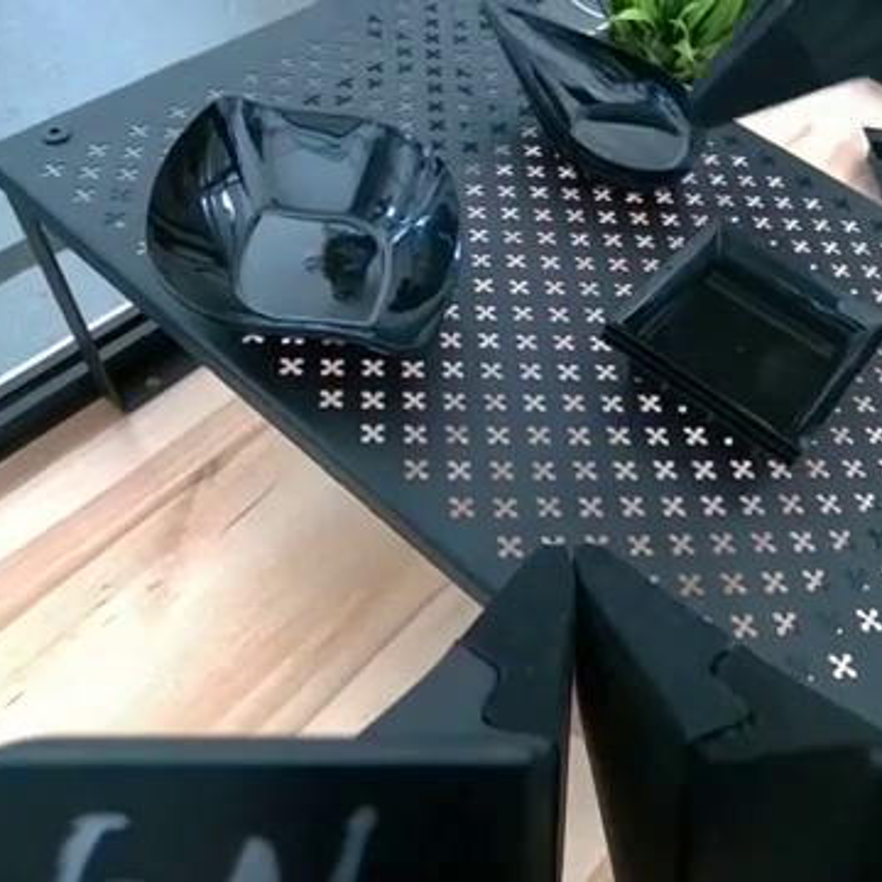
How far am I from the square plate @ (741, 331), measured at the fingertips? (in centimeters)
14.8 centimetres

How far am I from the rounded plate @ (305, 219), measured at the fingertips? (in centimeters)
17.7 centimetres

